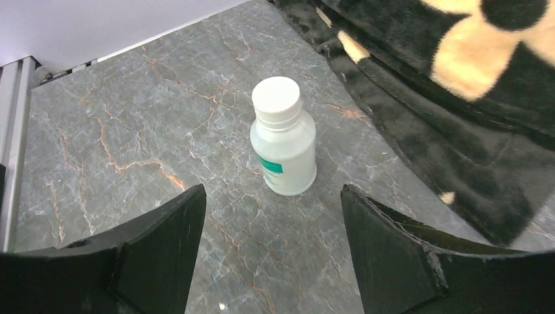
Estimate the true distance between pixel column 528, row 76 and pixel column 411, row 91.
80 millimetres

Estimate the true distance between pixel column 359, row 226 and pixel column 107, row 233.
91 millimetres

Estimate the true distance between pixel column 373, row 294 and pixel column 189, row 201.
80 millimetres

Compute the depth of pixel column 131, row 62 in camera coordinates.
382 millimetres

